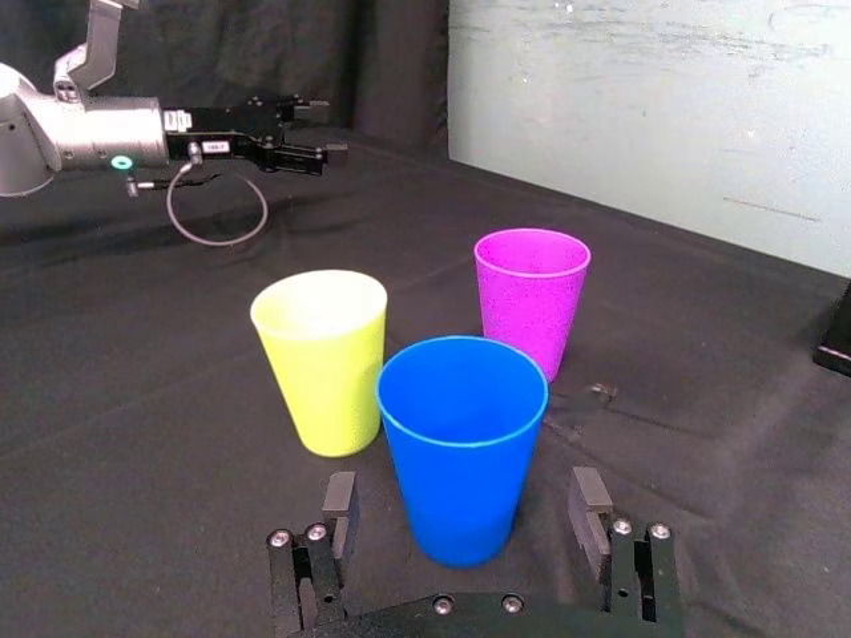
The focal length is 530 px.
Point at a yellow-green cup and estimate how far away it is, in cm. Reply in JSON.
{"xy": [317, 319], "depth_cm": 27.6}
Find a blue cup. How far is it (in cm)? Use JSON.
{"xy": [462, 399], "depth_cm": 23.4}
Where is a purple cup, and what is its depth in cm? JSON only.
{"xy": [545, 262], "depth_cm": 32.3}
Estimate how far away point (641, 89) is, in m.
0.764
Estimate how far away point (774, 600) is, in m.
0.205
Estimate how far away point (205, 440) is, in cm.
28.5
